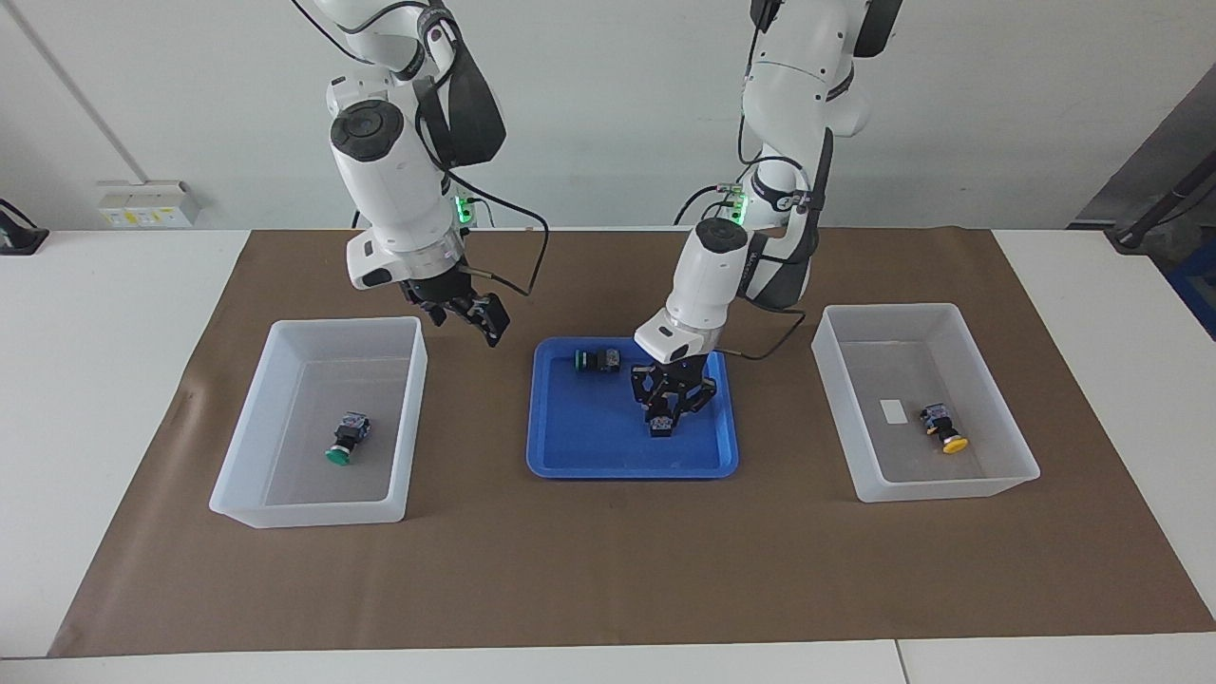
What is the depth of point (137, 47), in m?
1.501
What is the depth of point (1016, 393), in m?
1.032
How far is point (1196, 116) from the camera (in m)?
2.059
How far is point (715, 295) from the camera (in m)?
0.763
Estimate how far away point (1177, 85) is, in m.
1.732
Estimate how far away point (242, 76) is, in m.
1.588
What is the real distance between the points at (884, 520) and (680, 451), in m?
0.323
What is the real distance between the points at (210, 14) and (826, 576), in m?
1.837
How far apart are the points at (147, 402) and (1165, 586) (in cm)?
160.8
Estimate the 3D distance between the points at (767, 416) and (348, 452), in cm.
68.3
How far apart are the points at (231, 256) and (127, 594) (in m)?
0.648
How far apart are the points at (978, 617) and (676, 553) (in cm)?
42.5
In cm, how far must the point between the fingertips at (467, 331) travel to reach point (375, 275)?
20.1
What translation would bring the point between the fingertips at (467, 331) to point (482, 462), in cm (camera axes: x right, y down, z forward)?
-0.2, 20.7, 10.2
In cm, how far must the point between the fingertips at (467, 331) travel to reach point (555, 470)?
25.7
